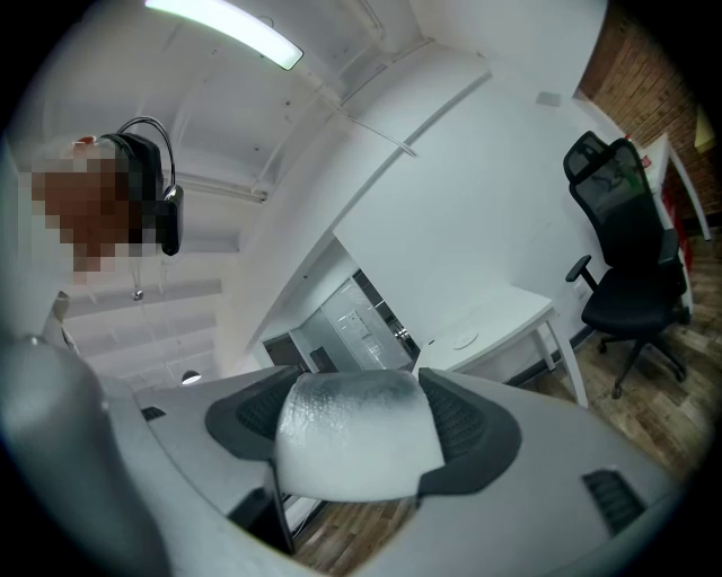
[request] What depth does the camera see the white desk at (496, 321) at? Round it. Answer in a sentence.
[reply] The white desk at (496, 321) sits about 0.7 m away.
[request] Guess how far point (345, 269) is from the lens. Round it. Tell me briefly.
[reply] Close to 4.0 m.
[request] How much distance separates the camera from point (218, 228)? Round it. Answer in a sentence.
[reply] It's 2.3 m away.
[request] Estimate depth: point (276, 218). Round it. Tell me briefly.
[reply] Around 2.1 m.
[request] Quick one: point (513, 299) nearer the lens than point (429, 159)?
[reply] Yes
